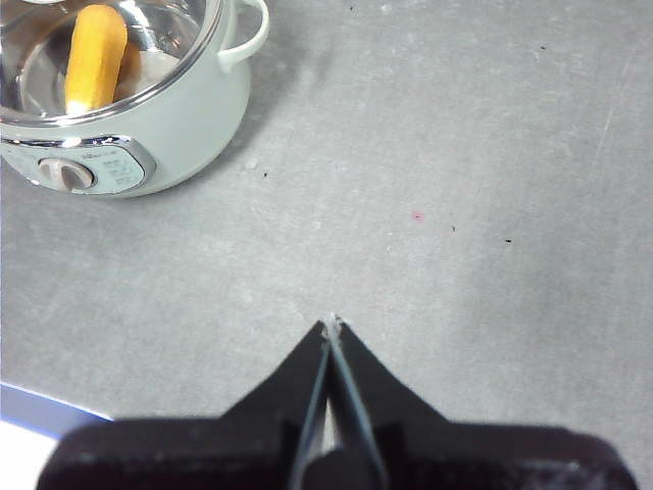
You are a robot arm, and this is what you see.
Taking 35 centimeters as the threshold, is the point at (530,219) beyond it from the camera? yes
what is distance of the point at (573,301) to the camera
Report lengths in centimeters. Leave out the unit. 42.6
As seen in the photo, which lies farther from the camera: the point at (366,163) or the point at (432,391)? point at (366,163)
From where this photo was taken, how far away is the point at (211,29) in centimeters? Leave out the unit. 36.0
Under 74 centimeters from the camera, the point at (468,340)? yes
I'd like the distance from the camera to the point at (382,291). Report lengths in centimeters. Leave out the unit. 42.9
